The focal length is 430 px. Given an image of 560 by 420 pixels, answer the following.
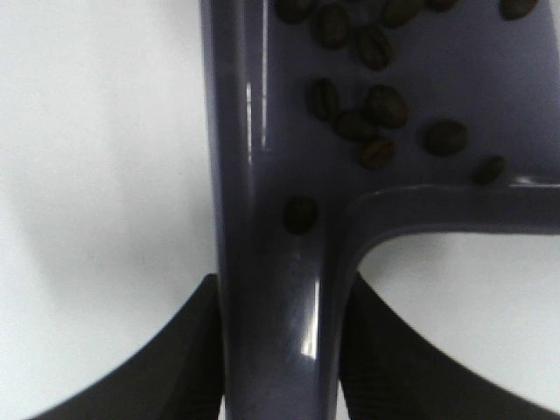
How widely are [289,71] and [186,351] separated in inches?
2.96

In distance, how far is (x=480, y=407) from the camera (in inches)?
2.40

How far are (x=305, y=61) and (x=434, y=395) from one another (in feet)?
0.278

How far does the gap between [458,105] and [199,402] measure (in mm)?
98

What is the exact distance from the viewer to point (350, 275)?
0.115 m

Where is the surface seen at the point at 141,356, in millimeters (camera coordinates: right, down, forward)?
(-25, 30, 78)

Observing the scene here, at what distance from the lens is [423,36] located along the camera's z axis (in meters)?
0.115

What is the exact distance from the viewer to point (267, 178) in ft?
0.408

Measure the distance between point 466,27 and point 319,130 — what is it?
0.047 m

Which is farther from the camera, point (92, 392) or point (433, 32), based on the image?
point (433, 32)

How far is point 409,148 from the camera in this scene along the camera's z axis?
0.404ft

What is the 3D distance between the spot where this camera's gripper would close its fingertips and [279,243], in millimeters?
18

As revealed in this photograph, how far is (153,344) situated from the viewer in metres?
0.083

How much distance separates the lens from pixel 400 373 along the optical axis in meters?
0.072

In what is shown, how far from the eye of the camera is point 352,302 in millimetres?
100

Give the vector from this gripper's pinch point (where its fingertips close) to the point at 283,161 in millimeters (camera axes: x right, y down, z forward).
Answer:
(2, -40, 2)

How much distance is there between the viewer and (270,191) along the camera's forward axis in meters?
0.125

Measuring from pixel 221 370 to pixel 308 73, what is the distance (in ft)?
0.263

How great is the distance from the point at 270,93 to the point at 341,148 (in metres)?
0.025

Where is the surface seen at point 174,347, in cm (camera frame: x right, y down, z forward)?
(-1.9, 2.9, 8.1)

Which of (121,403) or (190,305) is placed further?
(190,305)

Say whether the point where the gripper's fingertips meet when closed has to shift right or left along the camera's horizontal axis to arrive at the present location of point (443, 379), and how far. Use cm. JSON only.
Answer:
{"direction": "right", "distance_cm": 2.6}

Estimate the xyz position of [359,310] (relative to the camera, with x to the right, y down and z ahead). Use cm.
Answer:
(1.8, 2.6, 9.5)
